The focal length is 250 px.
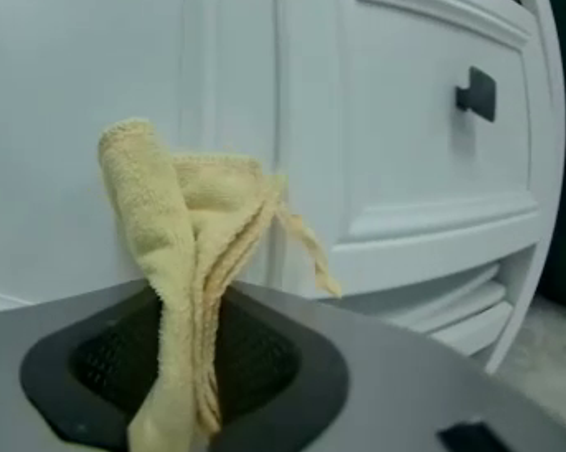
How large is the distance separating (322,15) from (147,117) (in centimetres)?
11.2

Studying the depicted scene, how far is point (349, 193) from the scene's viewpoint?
14.4cm

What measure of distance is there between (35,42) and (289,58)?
0.15 meters

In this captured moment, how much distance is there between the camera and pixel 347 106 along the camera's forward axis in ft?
0.42

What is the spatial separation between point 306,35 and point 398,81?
0.06m

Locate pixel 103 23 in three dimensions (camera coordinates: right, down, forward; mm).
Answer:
(-90, -105, 78)

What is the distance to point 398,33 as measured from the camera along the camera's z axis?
12.5 centimetres

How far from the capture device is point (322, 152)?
133 mm

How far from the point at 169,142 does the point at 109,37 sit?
6.9cm

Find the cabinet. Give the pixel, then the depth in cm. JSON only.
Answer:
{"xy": [66, 71], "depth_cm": 8.1}

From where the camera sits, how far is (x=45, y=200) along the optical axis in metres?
0.10

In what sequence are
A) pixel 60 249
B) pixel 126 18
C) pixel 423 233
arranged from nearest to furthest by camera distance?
pixel 126 18 < pixel 60 249 < pixel 423 233

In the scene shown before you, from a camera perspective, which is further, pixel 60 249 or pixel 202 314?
pixel 60 249

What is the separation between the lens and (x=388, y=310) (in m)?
0.19

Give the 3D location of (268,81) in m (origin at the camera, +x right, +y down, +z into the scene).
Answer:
(-0.004, -0.072, 0.113)

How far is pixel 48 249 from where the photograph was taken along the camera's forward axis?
0.11 meters

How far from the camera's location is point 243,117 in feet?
0.38

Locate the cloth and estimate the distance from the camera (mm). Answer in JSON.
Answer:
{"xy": [188, 253], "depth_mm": 88}

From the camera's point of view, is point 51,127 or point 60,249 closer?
point 51,127
